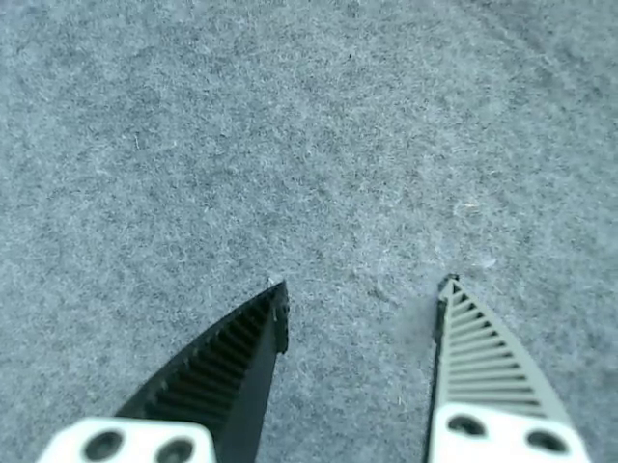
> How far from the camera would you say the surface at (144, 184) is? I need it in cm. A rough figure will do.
20 centimeters
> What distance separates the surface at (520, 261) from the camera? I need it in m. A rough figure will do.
0.18 meters
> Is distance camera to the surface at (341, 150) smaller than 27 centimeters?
yes
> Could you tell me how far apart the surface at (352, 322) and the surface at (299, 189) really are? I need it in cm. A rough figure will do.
6 centimeters
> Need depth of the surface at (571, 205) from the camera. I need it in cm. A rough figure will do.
18 centimeters
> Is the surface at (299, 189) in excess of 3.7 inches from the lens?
yes
